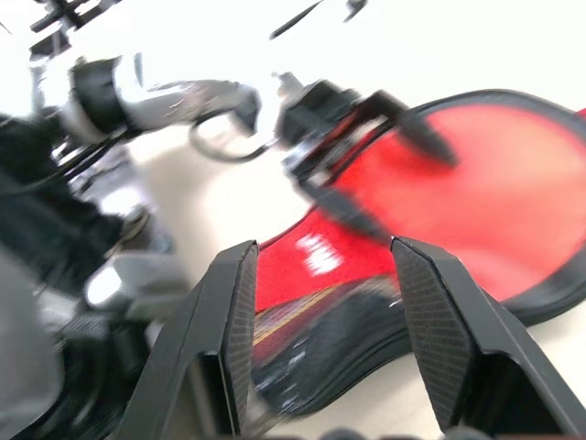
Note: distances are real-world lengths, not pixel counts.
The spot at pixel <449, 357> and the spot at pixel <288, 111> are 7.9 inches apart.
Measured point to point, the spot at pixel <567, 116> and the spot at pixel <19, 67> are 15.9 inches apart.
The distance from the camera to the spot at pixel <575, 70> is 10.8 inches.
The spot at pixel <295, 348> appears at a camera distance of 8.3 inches.
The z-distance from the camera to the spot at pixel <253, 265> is 3.7 inches.
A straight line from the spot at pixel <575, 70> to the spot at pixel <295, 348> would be 11.7 inches long.
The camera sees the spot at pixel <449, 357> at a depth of 2.7 inches.
